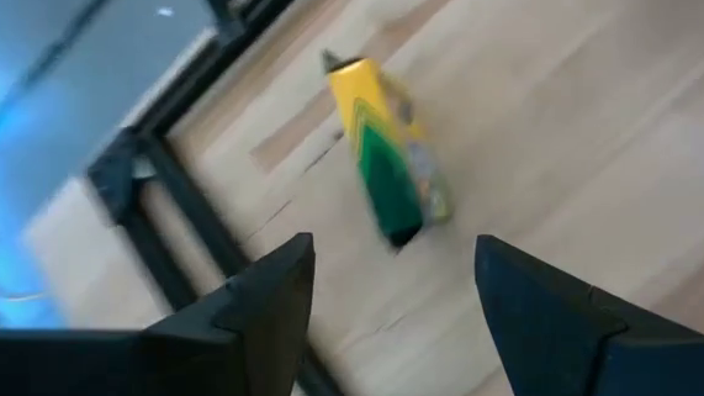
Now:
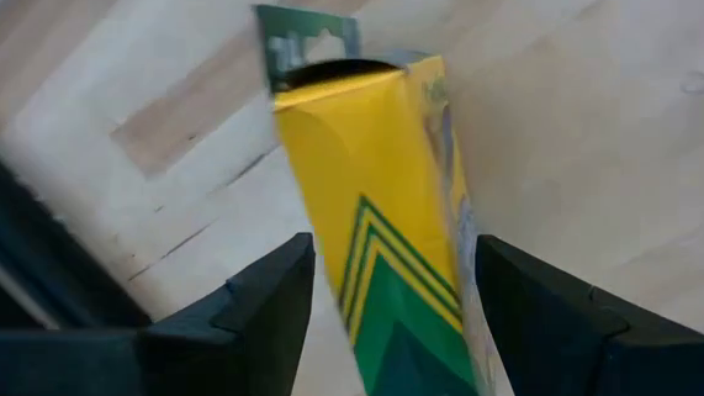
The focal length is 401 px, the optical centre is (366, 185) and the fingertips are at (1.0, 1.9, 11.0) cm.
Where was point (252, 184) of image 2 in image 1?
[324, 165]
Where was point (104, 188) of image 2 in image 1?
[242, 183]
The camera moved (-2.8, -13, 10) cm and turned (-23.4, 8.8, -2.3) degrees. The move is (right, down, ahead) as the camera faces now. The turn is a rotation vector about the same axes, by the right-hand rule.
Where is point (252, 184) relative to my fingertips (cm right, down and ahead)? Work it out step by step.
Same point in image 1: (324, 165)
Lens distortion: small
Without the rotation = (324, 165) rotated by (23.4, -8.8, 2.3) degrees = (255, -20)
Shift in y = -20 - 184 = -204 px
Pixels from centre = -20 - 185 = -205 px
Depth = (focal length * move down - pixels from centre * move ahead) / shift = (401 * (-13) - (-205) * 10) / (-204) = (-5213 - (-2050)) / (-204) = -3163 / (-204) = 15.5 cm
Right of the camera = (x - centre x) * depth / focal length = (252 - 366) * 15.5 / 401 = -4.4 cm
Down from the camera = (y - centre y) * depth / focal length = (184 - 185) * 15.5 / 401 = 0.0 cm
Offset = (right, down, depth) - fingertips = (-4.4, 0.0, 15.5) - (1.0, 1.9, 11.0) = (-5.4, -1.9, 4.5) cm
If I closed now, would that point be between the fingertips? no
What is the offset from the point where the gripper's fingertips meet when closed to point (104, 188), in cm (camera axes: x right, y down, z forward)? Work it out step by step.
Same point in image 1: (242, 183)
Lens distortion: small
Without the rotation = (242, 183) rotated by (23.4, -8.8, 2.3) degrees = (157, -5)
Shift in y = -5 - 188 = -193 px
Pixels from centre = -5 - 185 = -190 px
Depth = (focal length * move down - pixels from centre * move ahead) / shift = (401 * (-13) - (-190) * 10) / (-193) = (-5213 - (-1900)) / (-193) = -3313 / (-193) = 17.2 cm
Right of the camera ~ -11.4 cm
Down from the camera ~ 0.1 cm
Offset = (right, down, depth) - fingertips = (-11.4, 0.1, 17.2) - (1.0, 1.9, 11.0) = (-12.4, -1.8, 6.2) cm
If I closed now, would that point be between the fingertips? no
